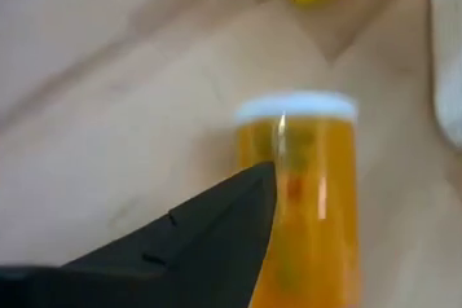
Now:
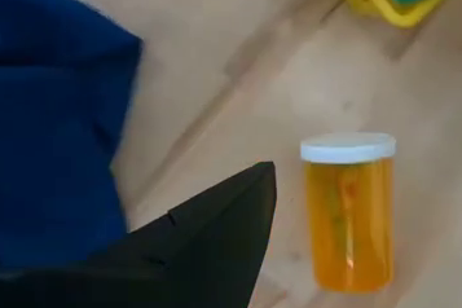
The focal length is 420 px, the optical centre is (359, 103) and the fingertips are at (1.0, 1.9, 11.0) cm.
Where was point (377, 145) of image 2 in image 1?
[348, 101]
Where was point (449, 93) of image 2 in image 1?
[384, 109]
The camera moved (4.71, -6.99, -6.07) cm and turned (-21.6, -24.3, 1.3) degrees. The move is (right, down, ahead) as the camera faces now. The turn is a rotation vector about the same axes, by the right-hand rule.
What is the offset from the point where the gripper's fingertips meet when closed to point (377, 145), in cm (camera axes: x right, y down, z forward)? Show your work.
Same point in image 1: (348, 101)
Lens distortion: small
Without the rotation = (348, 101) rotated by (21.6, 24.3, -1.3) degrees = (543, -78)
Disparity in y = -78 − 145 = -223 px
Pixels from centre = -78 − 103 = -181 px
Depth = (focal length × move down − pixels from centre × move ahead) ÷ disparity = (420 × (-6.99) − (-181) × (-6.07)) ÷ (-223) = (-2935.8 − 1098.67) ÷ (-223) = -4034.47 ÷ (-223) = 18.1 cm
Right of the camera = (x − centre x) × depth ÷ focal length = (377 − 359) × 18.1 ÷ 420 = 0.8 cm
Down from the camera = (y − centre y) × depth ÷ focal length = (145 − 103) × 18.1 ÷ 420 = 1.8 cm
Offset = (right, down, depth) − fingertips = (0.8, 1.8, 18.1) − (1.0, 1.9, 11.0) = (-0.2, -0.1, 7.1) cm
Between the fingers? no
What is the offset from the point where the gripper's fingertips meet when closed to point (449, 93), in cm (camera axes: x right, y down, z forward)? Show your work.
Same point in image 1: (384, 109)
Lens distortion: small
Without the rotation = (384, 109) rotated by (21.6, 24.3, -1.3) degrees = (590, -73)
Disparity in y = -73 − 93 = -166 px
Pixels from centre = -73 − 103 = -176 px
Depth = (focal length × move down − pixels from centre × move ahead) ÷ disparity = (420 × (-6.99) − (-176) × (-6.07)) ÷ (-166) = (-2935.8 − 1068.32) ÷ (-166) = -4004.12 ÷ (-166) = 24.1 cm
Right of the camera = (x − centre x) × depth ÷ focal length = (449 − 359) × 24.1 ÷ 420 = 5.2 cm
Down from the camera = (y − centre y) × depth ÷ focal length = (93 − 103) × 24.1 ÷ 420 = -0.6 cm
Offset = (right, down, depth) − fingertips = (5.2, -0.6, 24.1) − (1.0, 1.9, 11.0) = (4.2, -2.5, 13.1) cm
Between the fingers? no
